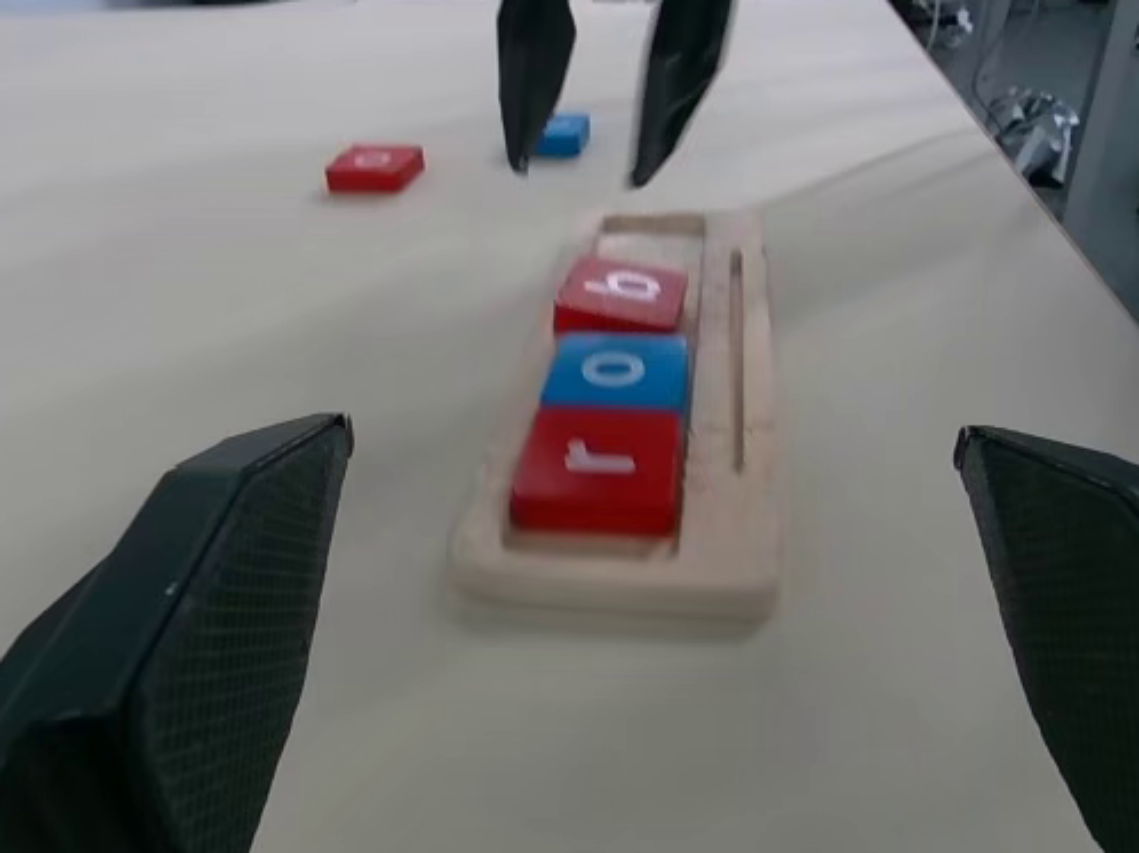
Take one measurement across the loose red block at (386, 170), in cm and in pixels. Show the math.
Actual span: about 3.6 cm
Edges: (325, 170), (424, 170)
Span in pixels = 424 - 325 = 99 px
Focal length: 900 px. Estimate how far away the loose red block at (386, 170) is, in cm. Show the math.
Depth = focal length * actual span / span in pixels = 900 * 3.6 / 99 = 32.7 cm
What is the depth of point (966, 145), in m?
0.358
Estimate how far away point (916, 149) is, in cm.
35.3
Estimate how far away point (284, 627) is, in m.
0.079
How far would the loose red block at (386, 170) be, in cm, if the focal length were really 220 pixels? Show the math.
Depth = focal length * actual span / span in pixels = 220 * 3.6 / 99 = 8.0 cm
